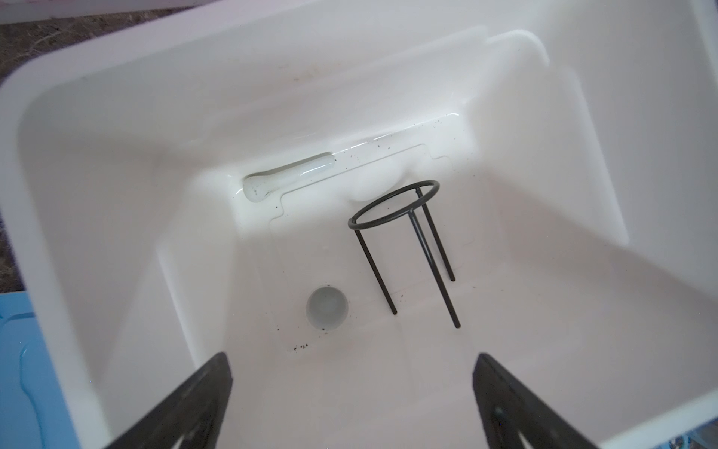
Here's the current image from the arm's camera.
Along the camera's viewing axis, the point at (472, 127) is 28.6 cm out.
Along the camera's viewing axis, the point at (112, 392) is 10.5 cm out.
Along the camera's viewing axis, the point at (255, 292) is 27.1 cm out.
